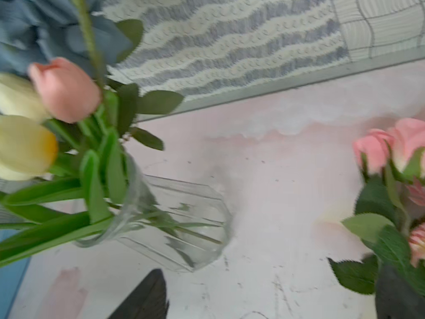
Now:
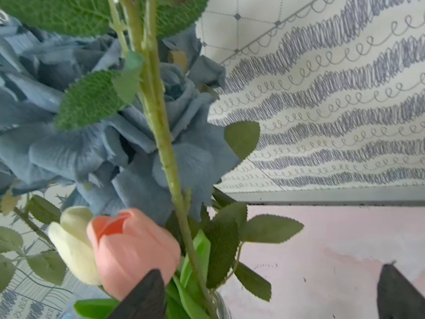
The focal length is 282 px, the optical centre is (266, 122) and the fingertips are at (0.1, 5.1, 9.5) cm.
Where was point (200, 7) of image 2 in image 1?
out of view
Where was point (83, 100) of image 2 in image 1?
out of view
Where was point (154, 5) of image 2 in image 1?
out of view
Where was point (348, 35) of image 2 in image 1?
out of view
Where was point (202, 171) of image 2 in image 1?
[105, 45]
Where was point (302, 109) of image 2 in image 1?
[176, 22]
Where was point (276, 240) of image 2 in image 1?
[160, 111]
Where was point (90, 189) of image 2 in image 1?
[15, 52]
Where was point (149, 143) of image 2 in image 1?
[63, 17]
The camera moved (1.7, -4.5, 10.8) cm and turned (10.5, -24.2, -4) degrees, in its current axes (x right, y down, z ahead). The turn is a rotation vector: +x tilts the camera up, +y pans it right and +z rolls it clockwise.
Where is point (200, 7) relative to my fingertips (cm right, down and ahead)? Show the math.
Match in image 1: out of view, so can't triangulate
Estimated depth ≈ 12.4 cm
Right of the camera ≈ -2.9 cm
Down from the camera ≈ -4.7 cm
Offset = (right, down, depth) − fingertips = (-2.9, -4.7, 12.4) − (0.1, 5.1, 9.5) = (-3.0, -9.8, 2.9) cm
Between the fingers? no
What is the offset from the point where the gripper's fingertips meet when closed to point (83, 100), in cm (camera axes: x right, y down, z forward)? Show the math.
Match in image 1: out of view, so can't triangulate
Estimated depth ≈ 10.7 cm
Right of the camera = (x − centre x) × depth / focal length = (83 − 266) × 10.7 / 282 = -6.9 cm
Down from the camera = (y − centre y) × depth / focal length = (100 − 122) × 10.7 / 282 = -0.8 cm
Offset = (right, down, depth) − fingertips = (-6.9, -0.8, 10.7) − (0.1, 5.1, 9.5) = (-7.0, -5.9, 1.2) cm
Between the fingers? no
